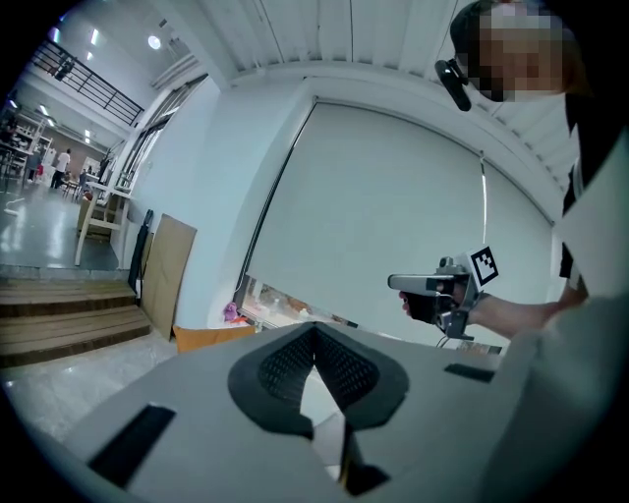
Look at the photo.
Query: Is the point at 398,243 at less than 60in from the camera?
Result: Yep
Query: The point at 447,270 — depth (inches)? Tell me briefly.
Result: Maybe 8.4in.
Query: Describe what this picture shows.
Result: A wide-angle view past dark gripper fingers shows a person holding a device with a black-and-white square marker, in a bright room with a large pale blind and wooden steps at the left.
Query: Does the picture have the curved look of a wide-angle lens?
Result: Yes, straight lines bend and the corners are dark, as with a fisheye lens.
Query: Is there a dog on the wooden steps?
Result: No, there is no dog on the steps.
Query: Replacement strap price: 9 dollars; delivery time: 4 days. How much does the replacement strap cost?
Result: The replacement strap costs 9 dollars.
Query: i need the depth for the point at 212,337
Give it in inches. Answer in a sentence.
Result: I'd say 20.8in.
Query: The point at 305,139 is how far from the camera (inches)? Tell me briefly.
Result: Depth: 44.3in.
